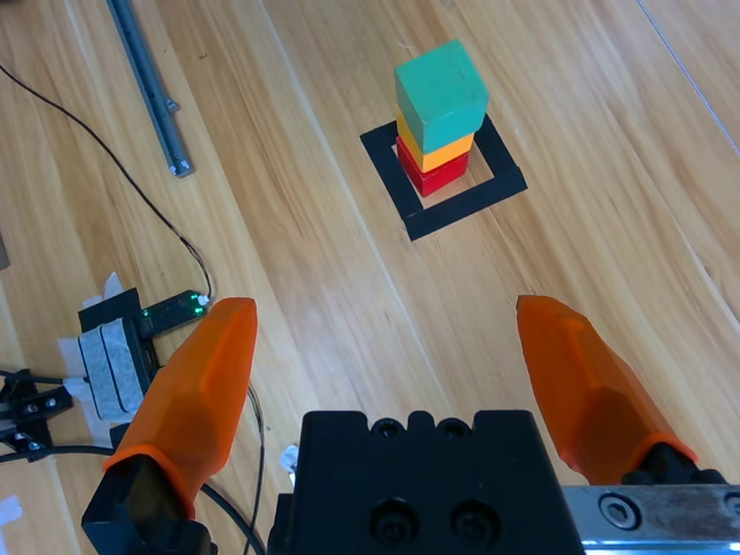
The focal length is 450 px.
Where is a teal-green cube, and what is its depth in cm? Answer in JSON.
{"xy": [441, 89], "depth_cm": 25.3}
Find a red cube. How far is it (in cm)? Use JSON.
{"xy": [430, 182], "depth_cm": 34.4}
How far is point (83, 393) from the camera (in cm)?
37.1
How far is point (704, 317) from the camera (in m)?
0.333
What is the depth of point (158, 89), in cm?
39.4
